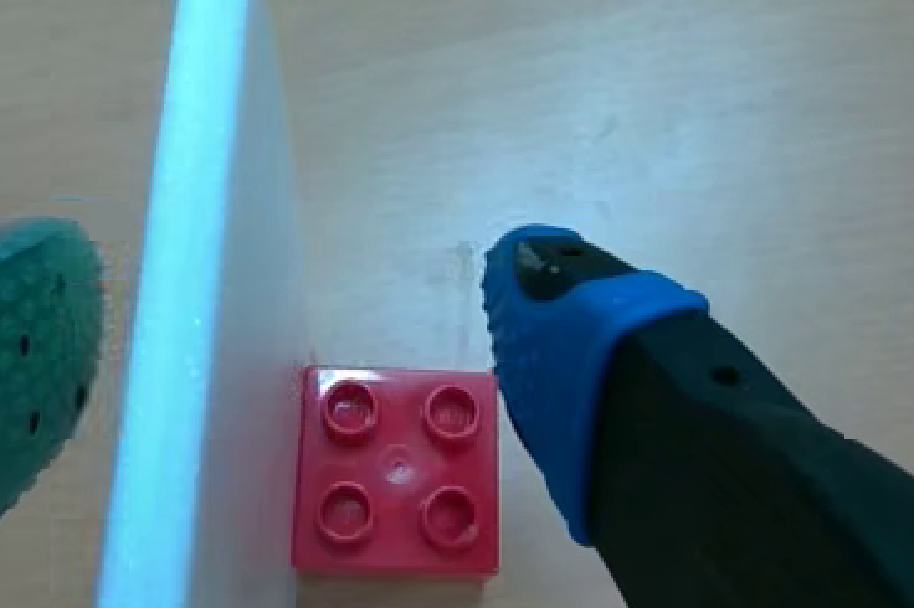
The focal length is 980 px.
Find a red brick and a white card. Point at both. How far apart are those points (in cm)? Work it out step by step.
Red brick: at (398, 472), depth: about 16.2 cm
White card: at (197, 318), depth: about 8.3 cm
Gap across the image: about 3.7 cm
Depth gap = 16.2 - 8.3 = 7.9 cm
Distance = sqrt(gap across the image^2 + depth gap^2) = sqrt(3.7^2 + 7.9^2) = 8.7 cm
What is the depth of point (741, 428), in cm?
8.8
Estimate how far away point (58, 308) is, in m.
0.128
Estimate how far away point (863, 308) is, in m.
0.193
